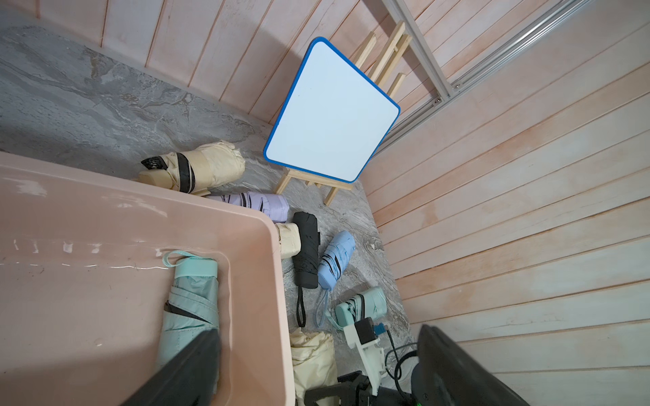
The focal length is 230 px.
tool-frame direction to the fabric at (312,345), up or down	down
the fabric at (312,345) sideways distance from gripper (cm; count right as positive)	-1.0
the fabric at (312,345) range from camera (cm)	34.9
